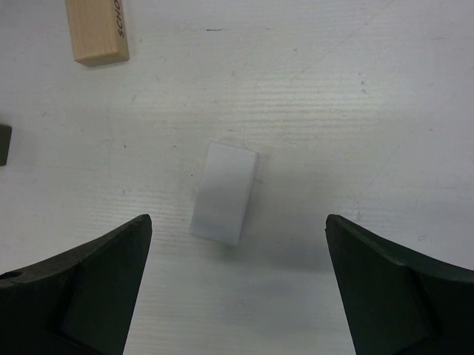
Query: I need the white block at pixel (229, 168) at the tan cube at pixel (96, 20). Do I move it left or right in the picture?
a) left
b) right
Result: a)
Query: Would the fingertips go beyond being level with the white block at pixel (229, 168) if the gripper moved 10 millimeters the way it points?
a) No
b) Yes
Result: a)
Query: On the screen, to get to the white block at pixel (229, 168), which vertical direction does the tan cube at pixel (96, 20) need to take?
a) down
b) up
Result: a)
